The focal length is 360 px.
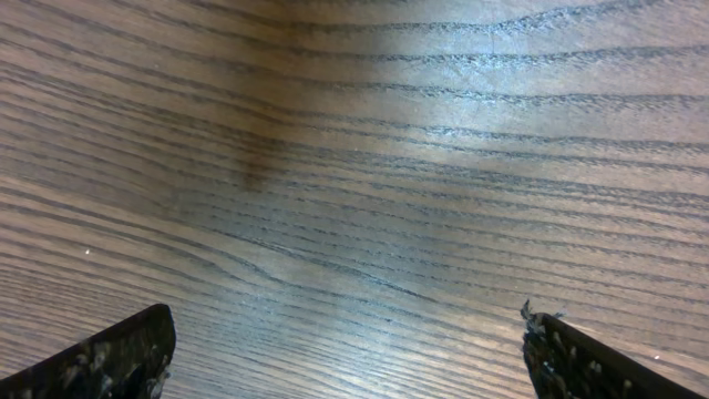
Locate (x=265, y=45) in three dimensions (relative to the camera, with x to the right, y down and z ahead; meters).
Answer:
(-0.028, -0.048, 0.111)

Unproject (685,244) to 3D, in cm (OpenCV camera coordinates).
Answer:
(12.0, 1.6, 12.9)

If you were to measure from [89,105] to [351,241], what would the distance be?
100mm

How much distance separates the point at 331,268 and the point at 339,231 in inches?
0.64

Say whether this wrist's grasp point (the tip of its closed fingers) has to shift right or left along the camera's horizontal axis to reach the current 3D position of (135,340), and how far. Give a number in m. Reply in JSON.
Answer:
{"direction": "left", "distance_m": 0.047}

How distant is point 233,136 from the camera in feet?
0.40

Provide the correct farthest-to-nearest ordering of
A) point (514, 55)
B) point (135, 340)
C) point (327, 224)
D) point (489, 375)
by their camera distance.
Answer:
point (489, 375), point (327, 224), point (514, 55), point (135, 340)

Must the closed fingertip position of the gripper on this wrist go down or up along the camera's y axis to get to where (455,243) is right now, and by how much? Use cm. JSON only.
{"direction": "up", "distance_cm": 1.8}

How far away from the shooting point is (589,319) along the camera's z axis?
0.467ft

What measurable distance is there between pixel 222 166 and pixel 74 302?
0.300 ft

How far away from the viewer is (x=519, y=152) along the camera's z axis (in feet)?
0.39

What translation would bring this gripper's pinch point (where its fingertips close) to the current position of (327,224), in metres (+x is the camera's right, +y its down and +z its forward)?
(-0.009, -0.025, 0.036)

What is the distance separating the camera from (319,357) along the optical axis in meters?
0.15

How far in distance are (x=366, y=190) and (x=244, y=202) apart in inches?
1.73

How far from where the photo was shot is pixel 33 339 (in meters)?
0.16

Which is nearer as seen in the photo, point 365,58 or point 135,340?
point 135,340

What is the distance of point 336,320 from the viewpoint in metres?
0.15

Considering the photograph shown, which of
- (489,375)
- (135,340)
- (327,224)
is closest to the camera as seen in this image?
(135,340)

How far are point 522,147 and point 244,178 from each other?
0.10m

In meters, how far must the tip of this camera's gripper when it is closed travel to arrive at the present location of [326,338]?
0.06

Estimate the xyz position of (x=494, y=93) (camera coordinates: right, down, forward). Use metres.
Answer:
(0.044, -0.034, 0.113)

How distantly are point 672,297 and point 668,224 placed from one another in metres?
0.03

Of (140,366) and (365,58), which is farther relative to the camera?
(365,58)

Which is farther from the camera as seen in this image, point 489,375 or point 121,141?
point 489,375

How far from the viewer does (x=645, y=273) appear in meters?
0.13

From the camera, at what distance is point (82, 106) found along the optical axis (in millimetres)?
119

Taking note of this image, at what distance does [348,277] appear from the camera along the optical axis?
0.14m
